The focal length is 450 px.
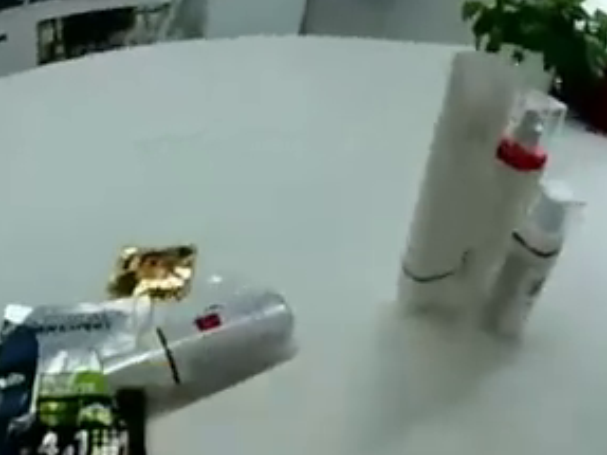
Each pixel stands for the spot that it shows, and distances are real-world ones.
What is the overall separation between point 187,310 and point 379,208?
221 mm

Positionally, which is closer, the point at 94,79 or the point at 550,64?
the point at 94,79

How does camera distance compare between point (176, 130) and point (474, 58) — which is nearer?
point (474, 58)

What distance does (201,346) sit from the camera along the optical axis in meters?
0.247

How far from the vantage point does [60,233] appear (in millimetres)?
370

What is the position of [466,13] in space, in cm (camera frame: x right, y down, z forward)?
(35.4, -52.5, 94.4)

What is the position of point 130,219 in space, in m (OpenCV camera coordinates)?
(-0.162, -0.012, 0.396)

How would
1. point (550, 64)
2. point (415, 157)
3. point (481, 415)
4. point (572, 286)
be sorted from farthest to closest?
point (550, 64) > point (415, 157) > point (572, 286) > point (481, 415)

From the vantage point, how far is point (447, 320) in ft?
1.034

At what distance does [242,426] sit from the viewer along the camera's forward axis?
0.768ft

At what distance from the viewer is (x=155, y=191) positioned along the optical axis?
1.438 ft

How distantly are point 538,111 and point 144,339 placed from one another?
0.281 metres

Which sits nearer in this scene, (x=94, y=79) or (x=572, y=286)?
(x=572, y=286)

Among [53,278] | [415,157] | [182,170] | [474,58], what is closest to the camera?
[474,58]

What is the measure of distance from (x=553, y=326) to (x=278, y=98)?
0.546 meters

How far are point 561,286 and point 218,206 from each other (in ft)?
1.084

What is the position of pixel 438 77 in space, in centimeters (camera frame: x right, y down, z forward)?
(30.4, -36.6, 99.9)

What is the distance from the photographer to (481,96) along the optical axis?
0.235 m

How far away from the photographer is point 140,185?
447 millimetres

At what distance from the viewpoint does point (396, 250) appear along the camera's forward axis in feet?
1.265

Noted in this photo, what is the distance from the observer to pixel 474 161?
261mm

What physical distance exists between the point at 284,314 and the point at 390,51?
3.597 feet

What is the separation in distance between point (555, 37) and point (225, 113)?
709 millimetres
